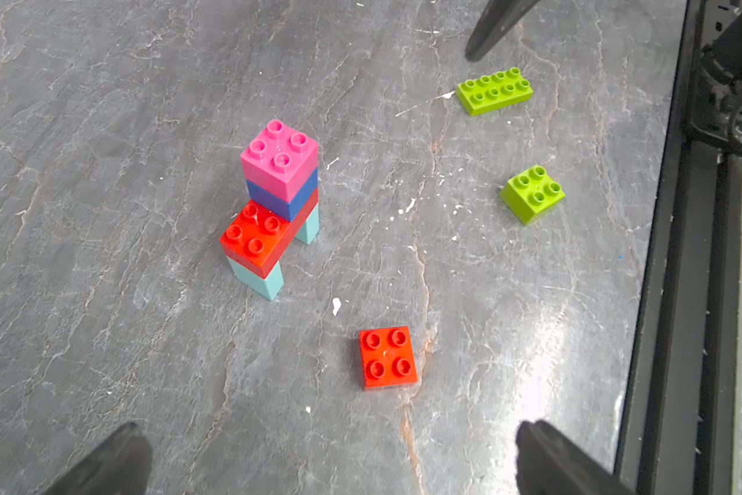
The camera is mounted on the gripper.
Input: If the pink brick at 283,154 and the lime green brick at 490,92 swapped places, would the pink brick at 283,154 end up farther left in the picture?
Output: no
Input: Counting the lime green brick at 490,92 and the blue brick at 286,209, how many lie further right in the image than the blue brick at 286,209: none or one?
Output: one
